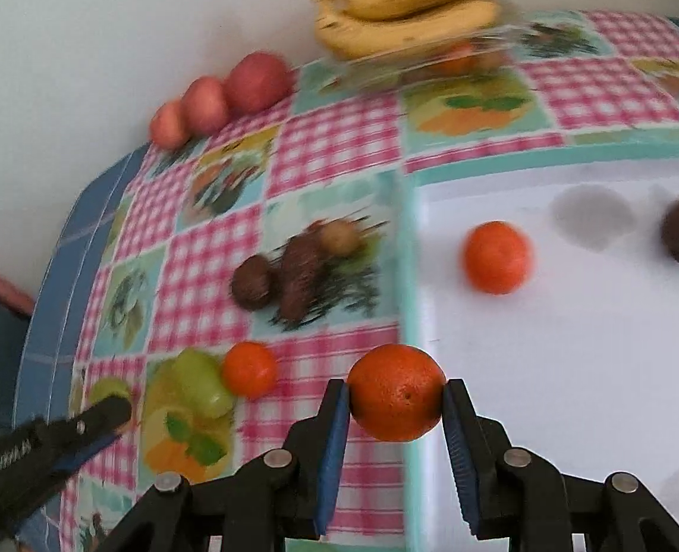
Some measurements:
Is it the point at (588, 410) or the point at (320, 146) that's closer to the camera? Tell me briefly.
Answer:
The point at (588, 410) is nearer the lens.
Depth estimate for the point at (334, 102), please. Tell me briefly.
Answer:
Estimated at 36 cm.
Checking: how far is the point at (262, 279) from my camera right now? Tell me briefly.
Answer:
Depth: 24 cm.
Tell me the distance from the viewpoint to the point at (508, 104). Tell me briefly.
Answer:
About 25 cm.
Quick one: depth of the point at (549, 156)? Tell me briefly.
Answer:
Depth: 19 cm.
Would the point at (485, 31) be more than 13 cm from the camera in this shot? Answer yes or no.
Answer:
yes
